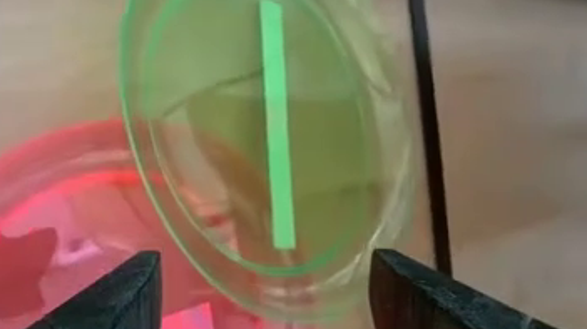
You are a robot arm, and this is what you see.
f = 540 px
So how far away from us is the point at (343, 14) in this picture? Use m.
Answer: About 0.258 meters.
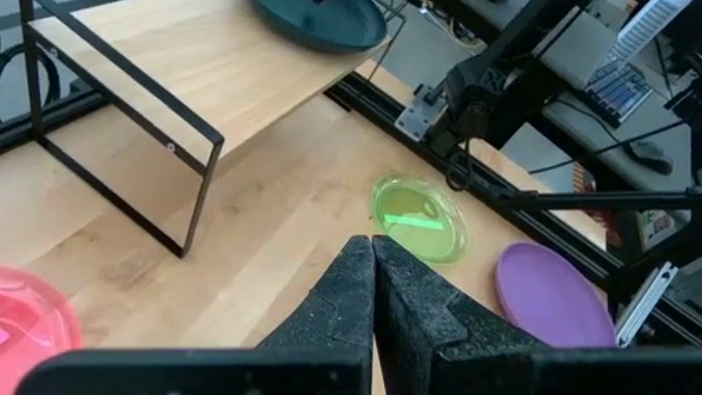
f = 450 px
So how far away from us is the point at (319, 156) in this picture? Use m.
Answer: About 0.630 meters.
